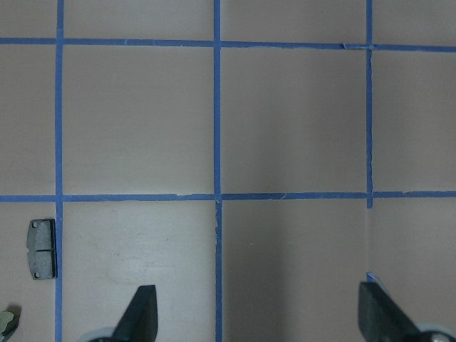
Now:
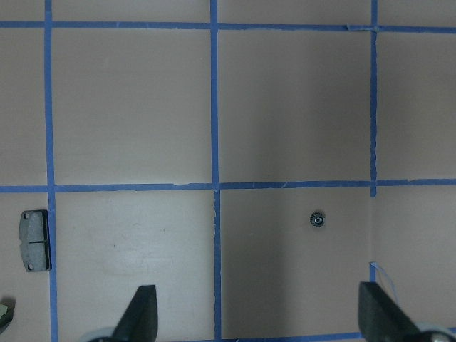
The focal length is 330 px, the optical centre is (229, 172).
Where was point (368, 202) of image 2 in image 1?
[364, 214]
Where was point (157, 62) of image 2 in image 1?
[162, 78]
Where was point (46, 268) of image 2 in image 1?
[52, 276]
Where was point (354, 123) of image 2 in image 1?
[351, 137]
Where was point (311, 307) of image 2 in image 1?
[310, 316]
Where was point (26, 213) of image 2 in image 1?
[34, 222]
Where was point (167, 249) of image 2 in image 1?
[170, 257]
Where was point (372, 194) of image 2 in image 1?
[369, 206]
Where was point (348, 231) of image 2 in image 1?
[345, 241]
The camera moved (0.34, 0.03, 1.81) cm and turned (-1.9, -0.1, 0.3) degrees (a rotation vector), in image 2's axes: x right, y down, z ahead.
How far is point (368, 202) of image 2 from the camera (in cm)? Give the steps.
Same point in image 1: (364, 214)
Lens distortion: small
Without the rotation = (364, 214) rotated by (1.9, 0.1, -0.3) degrees = (364, 202)
Disparity in x = 364 − 368 = -4 px, too small to triangulate
Depth by eye ≈ 50.8 cm
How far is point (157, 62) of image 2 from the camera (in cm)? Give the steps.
Same point in image 1: (162, 78)
Lens distortion: small
Without the rotation = (162, 78) rotated by (1.9, 0.1, -0.3) degrees = (161, 66)
Disparity in x = 161 − 157 = 4 px, too small to triangulate
Depth by eye ≈ 48.3 cm
